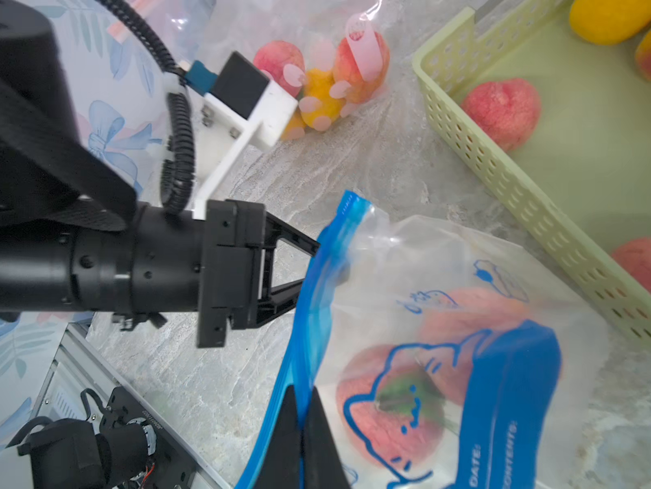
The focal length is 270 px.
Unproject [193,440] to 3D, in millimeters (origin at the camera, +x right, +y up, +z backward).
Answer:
(-177, -245, -353)

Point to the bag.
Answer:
[417, 263]

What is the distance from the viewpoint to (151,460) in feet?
1.16

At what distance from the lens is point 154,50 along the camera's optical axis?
143mm

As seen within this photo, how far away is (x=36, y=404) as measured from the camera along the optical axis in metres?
0.49

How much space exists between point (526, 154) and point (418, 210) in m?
0.11

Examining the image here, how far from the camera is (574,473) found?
0.23m

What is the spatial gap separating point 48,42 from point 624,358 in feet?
1.28

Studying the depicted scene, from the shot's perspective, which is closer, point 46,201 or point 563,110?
point 46,201

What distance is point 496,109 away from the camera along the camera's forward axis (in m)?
0.26

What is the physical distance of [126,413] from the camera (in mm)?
394

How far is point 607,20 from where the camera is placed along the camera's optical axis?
0.25m

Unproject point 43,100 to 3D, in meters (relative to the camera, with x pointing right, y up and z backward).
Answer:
(-0.092, 0.044, -0.082)

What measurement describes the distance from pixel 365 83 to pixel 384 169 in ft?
0.30

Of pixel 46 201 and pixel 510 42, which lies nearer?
pixel 46 201

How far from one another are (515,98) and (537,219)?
0.334 feet

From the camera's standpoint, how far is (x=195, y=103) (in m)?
0.15

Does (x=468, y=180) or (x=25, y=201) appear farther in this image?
(x=468, y=180)
